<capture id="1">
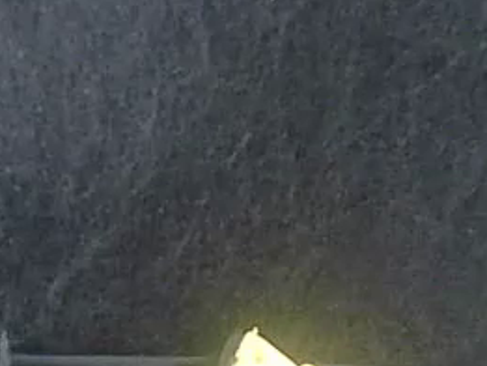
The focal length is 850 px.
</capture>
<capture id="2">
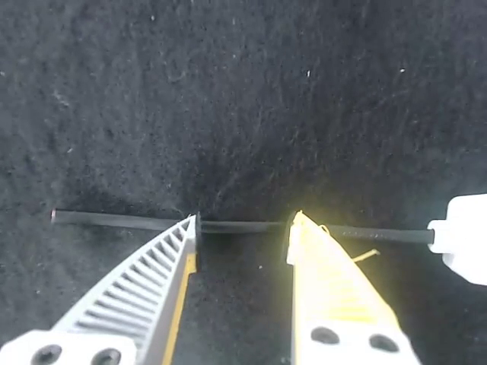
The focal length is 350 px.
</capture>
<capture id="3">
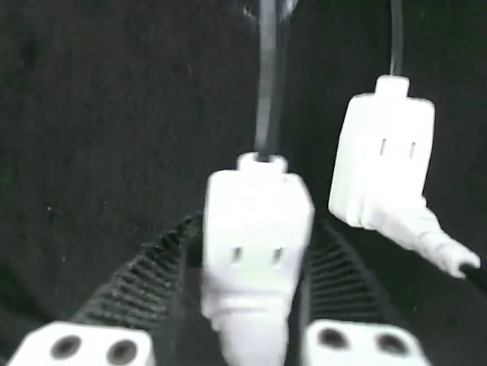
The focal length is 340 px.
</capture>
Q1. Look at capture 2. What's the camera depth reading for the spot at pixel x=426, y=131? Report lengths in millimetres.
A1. The camera is 122 mm from the spot at pixel x=426, y=131.

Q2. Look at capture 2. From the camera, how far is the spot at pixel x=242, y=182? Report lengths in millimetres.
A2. I'd say 121 mm.

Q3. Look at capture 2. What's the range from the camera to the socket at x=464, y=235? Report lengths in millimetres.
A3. Close to 114 mm.

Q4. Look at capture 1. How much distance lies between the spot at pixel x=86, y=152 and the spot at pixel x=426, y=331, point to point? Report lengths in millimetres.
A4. Approximately 56 mm.

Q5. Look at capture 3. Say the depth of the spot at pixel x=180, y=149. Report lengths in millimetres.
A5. Depth: 134 mm.

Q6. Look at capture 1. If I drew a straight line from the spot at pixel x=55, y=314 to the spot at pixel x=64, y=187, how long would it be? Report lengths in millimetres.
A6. That's roughly 18 mm.

